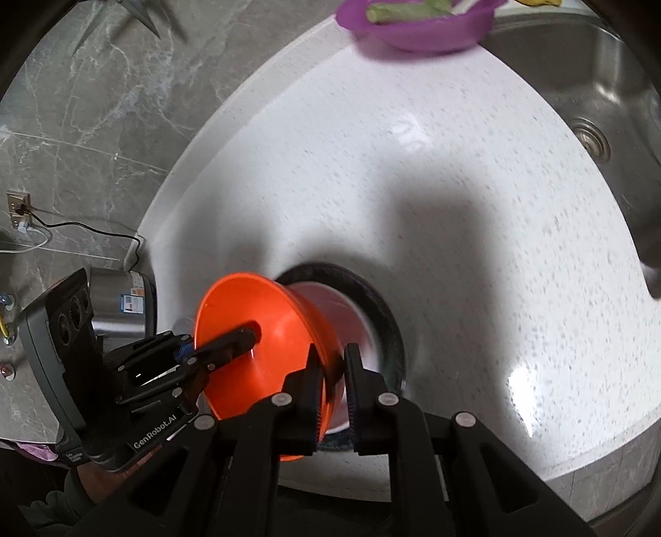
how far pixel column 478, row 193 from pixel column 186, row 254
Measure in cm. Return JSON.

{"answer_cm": 48.9}

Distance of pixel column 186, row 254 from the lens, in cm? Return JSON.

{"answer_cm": 44.2}

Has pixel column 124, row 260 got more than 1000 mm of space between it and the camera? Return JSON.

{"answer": false}

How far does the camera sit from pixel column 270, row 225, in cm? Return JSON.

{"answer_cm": 30.2}

